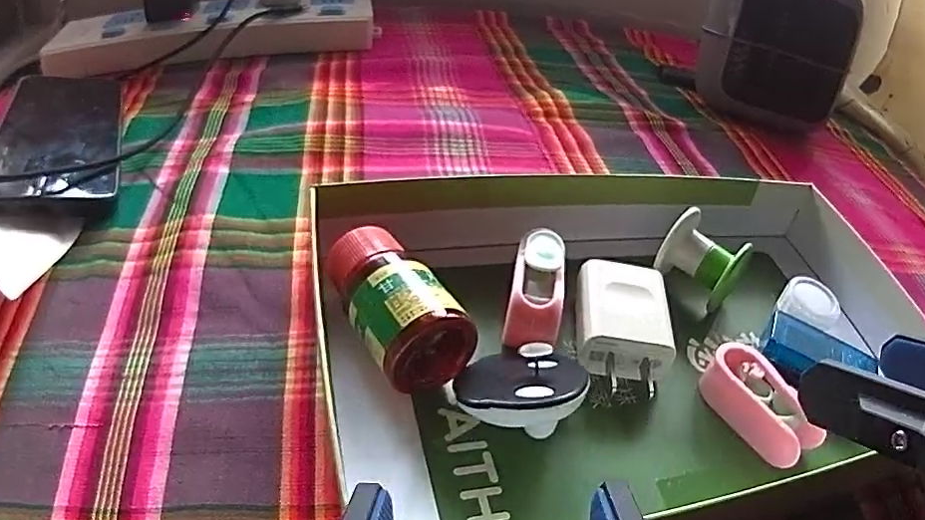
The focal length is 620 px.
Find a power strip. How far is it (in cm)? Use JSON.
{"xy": [264, 37], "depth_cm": 37.0}
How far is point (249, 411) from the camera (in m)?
0.19
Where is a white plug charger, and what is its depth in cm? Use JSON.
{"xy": [624, 318], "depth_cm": 20.8}
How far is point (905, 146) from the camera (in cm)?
46.7
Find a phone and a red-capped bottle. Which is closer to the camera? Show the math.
Phone: at (51, 158), depth ≈ 23.6 cm
Red-capped bottle: at (405, 318), depth ≈ 17.9 cm
Comparison: 17.9 < 23.6
Answer: red-capped bottle
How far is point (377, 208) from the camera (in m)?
0.23
